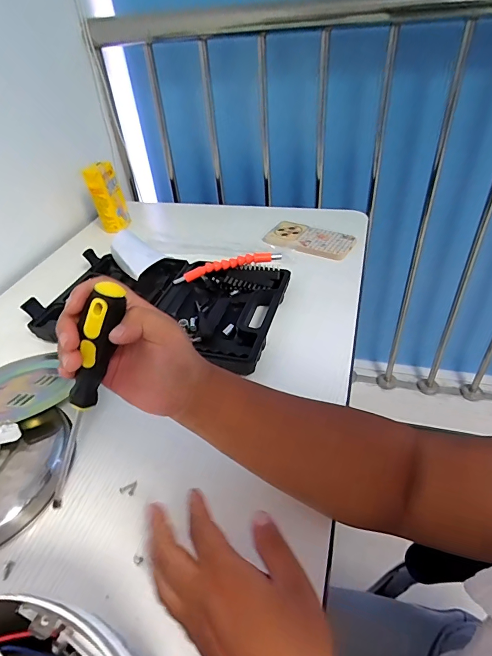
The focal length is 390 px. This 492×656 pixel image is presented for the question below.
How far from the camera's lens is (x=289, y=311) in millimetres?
768

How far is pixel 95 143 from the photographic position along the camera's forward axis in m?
0.973

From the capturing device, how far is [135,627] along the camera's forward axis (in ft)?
0.984

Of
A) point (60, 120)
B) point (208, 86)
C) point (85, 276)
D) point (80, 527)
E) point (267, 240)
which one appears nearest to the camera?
point (80, 527)

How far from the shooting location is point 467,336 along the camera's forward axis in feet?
4.171

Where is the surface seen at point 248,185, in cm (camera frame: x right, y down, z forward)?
(0.6, -37.0, 101.1)

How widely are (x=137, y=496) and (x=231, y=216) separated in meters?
0.712

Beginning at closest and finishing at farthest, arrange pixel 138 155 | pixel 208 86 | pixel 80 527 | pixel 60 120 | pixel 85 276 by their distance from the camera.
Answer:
pixel 80 527 → pixel 85 276 → pixel 208 86 → pixel 60 120 → pixel 138 155

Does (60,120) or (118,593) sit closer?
(118,593)

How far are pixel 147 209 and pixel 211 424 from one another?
823 millimetres

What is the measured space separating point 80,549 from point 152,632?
3.87 inches

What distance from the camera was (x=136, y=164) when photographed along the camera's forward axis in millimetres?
1111

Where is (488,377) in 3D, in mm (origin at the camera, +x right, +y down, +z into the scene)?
(789, 160, 1264)

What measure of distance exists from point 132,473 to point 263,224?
2.254 ft

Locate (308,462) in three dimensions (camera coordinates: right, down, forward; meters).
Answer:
(0.051, 0.109, 0.317)

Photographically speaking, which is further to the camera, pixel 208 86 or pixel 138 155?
pixel 138 155

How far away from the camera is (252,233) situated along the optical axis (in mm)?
966

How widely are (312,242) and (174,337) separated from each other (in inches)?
19.54

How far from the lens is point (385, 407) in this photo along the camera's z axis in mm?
1230

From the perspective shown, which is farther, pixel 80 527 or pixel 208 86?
pixel 208 86

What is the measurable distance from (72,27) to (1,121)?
280 millimetres

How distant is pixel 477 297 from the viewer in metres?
1.191

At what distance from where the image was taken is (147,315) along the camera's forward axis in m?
0.275
